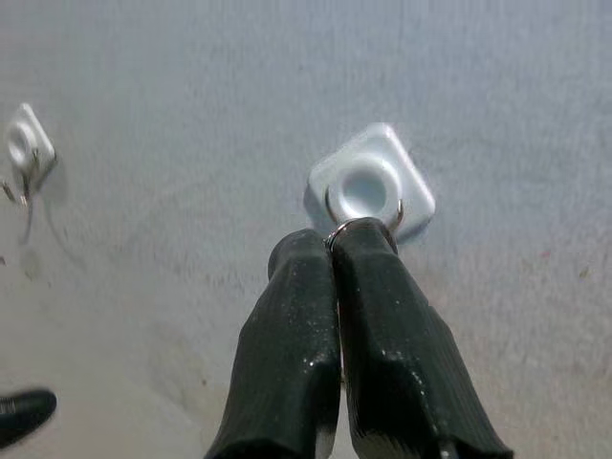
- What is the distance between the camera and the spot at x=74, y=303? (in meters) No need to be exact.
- about 0.26 m
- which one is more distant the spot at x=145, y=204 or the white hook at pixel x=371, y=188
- the spot at x=145, y=204
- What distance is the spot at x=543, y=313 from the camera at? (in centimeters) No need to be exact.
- about 12 cm
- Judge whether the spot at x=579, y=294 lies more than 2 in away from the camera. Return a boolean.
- true
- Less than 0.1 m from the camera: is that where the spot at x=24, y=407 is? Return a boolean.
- false
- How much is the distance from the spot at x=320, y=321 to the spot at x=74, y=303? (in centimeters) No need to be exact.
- about 25 cm
